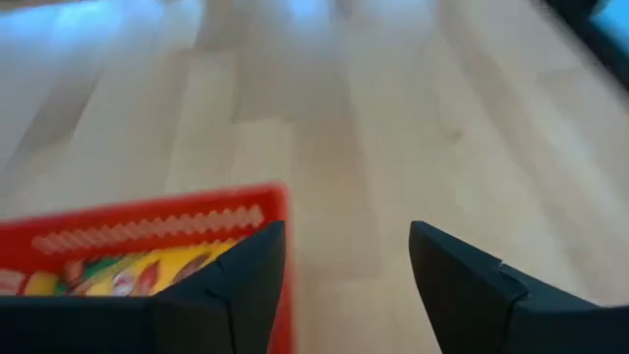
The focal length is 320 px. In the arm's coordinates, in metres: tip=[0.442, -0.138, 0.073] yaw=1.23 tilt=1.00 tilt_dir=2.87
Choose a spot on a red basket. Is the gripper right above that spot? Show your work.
Red basket: pixel (217, 215)
Going straight down, the gripper lands at: (351, 300)
Error right in the picture ≈ -0.062 m
Error up in the picture ≈ 0.029 m
Picture right, in the arm's axes = (cos(yaw), sin(yaw)) = (cos(1.23), sin(1.23)) = (0.334, 0.942)
Picture up, in the arm's axes = (-sin(yaw), cos(yaw)) = (-0.942, 0.334)
Move = error right × picture right + error up × picture up = -0.062 × (0.334, 0.942) + 0.029 × (-0.942, 0.334) = (-0.048, -0.049) m
Target = tip + move = (0.442, -0.138) + (-0.048, -0.049) = (0.394, -0.187) m
Distance to move = √((-0.048)² + (-0.049)²) = 0.069 m
Lined up (within 0.02 m)? 0.069 ≥ 0.02, so no
